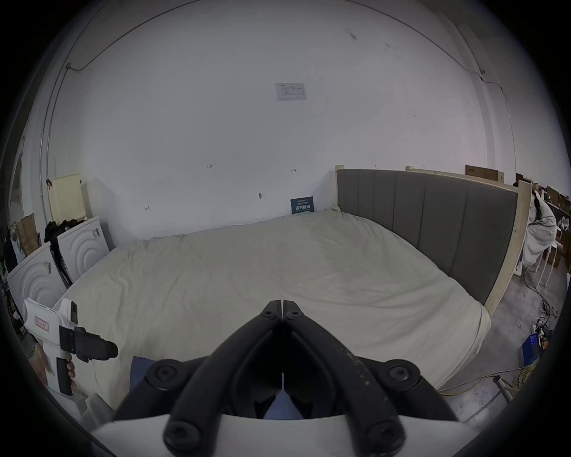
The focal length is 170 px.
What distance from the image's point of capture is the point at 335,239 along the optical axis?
732 millimetres

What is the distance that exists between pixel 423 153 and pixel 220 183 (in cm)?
201.2

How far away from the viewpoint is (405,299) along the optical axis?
34.3 centimetres

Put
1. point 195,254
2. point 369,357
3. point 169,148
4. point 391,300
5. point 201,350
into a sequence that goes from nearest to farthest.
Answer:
point 369,357 < point 201,350 < point 391,300 < point 195,254 < point 169,148

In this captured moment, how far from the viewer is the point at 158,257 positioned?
768mm

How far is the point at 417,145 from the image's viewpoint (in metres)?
1.25

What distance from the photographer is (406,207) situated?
1.741 feet

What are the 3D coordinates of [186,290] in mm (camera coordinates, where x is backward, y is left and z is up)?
(-501, 349, -215)

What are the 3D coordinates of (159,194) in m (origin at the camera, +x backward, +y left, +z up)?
(-1.084, 1.001, 0.276)

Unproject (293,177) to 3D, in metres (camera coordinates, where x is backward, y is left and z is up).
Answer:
(-1.213, -0.059, 0.380)

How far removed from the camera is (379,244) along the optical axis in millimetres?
597

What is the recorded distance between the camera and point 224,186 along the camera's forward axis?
3.794 feet

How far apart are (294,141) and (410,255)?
41.28 inches

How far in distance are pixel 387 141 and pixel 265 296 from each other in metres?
1.57

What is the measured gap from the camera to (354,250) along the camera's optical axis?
608 millimetres

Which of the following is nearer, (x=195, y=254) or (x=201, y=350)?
(x=201, y=350)

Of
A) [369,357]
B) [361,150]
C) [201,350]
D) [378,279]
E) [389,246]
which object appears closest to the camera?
[369,357]

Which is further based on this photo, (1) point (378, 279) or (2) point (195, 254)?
(2) point (195, 254)

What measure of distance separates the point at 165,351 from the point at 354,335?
1.485ft

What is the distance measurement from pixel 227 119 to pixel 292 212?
0.86 metres

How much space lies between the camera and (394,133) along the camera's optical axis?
1.19m

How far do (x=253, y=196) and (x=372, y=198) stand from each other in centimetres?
81.0
